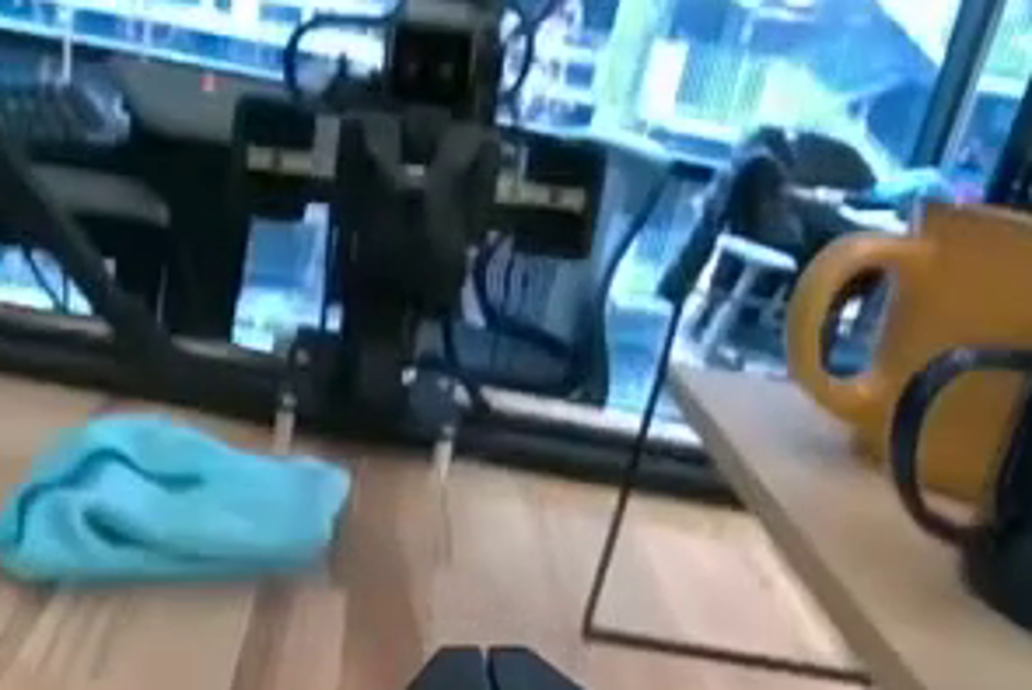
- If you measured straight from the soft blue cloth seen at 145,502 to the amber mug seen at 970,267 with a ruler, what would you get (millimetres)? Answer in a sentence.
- The distance of the soft blue cloth seen at 145,502 from the amber mug seen at 970,267 is about 357 millimetres.
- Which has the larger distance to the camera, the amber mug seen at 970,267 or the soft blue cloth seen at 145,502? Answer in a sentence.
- Of the amber mug seen at 970,267 and the soft blue cloth seen at 145,502, the one farther from the camera is the soft blue cloth.
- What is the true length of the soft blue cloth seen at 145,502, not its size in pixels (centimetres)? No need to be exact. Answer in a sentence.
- The longest measurement of the soft blue cloth seen at 145,502 is around 17 centimetres.
